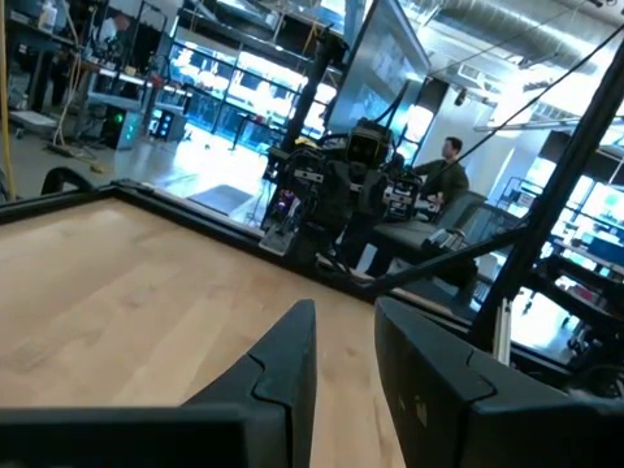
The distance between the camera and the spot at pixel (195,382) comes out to 1.2 feet.
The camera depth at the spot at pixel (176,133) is 16.7 feet.
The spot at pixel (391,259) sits 4.1 feet from the camera.
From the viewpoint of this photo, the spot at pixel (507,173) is 16.1 feet away.
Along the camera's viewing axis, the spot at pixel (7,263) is 1.4 feet out.
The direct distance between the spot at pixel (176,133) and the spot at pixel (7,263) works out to 16.4 feet.
